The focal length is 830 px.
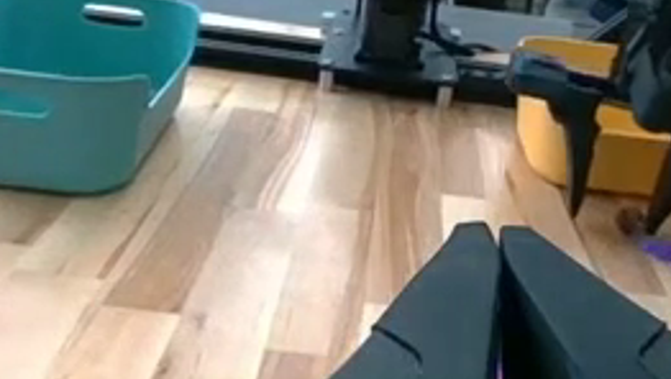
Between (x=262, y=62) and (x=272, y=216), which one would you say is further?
(x=262, y=62)

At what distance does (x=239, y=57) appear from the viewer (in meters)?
0.77

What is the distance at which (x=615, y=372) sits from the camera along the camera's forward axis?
66 mm

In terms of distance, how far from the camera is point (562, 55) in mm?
685

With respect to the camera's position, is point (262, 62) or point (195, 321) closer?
point (195, 321)

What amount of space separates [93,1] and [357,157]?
0.23 meters

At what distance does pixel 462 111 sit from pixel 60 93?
1.214 feet

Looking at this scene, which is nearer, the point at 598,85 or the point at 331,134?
the point at 598,85

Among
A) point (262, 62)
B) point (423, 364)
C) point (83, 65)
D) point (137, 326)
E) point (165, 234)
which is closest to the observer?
point (423, 364)

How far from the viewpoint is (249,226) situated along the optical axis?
0.51 meters

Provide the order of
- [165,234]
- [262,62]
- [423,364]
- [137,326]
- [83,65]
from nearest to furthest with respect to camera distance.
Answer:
[423,364] < [137,326] < [165,234] < [83,65] < [262,62]

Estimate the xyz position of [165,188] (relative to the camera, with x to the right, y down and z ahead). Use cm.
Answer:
(-10.7, -0.2, 54.8)

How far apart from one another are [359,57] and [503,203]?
25.3 centimetres

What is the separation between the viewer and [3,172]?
51.9cm

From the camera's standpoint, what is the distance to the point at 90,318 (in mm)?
419

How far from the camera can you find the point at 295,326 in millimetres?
427

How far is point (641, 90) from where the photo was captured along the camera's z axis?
0.47 m

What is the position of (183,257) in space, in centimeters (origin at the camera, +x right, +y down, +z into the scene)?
(-8.3, 3.7, 47.6)

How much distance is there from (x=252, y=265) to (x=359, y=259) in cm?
6.2

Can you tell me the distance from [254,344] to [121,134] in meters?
0.17

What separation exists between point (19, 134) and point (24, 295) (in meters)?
0.11

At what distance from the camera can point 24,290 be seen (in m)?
0.43

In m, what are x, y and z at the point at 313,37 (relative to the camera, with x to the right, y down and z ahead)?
(-0.021, -0.156, 0.847)
